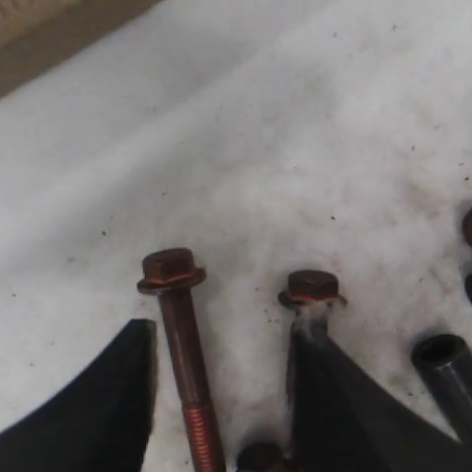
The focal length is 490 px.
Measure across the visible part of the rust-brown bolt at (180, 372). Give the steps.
Actual span: about 6.0 cm
Edges: (168, 250), (188, 442)
Apparent span = sqrt((188 - 168)^2 + (442 - 250)^2) = 193 px
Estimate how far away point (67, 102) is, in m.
0.146
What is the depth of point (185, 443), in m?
0.156
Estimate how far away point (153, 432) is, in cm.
15.4
